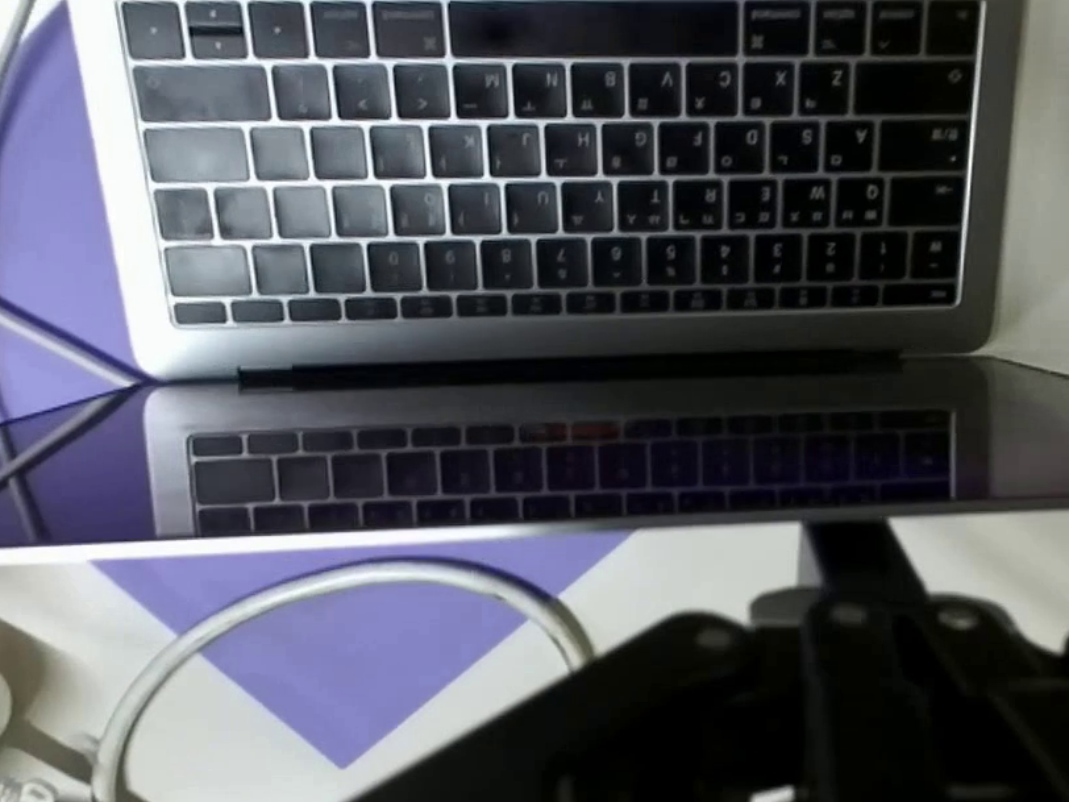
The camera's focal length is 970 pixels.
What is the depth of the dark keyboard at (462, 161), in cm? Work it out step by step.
Real size: about 27.4 cm
Opposite edges: (146, 161), (966, 161)
Apparent size = 966 - 146 = 820 px
Distance from the camera = focal length * real size / apparent size = 970 * 27.4 / 820 = 32.4 cm
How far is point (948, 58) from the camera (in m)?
0.33
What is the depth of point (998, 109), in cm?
33.5
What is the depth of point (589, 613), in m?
0.39
